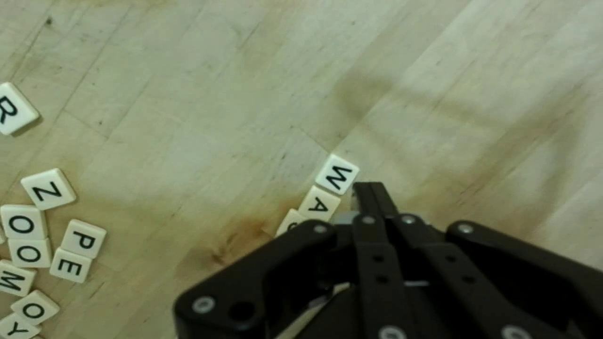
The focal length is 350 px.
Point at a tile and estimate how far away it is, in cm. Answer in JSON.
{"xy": [47, 186], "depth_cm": 17.5}
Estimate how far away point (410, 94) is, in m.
0.183
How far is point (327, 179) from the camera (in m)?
0.193
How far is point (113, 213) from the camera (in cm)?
19.0
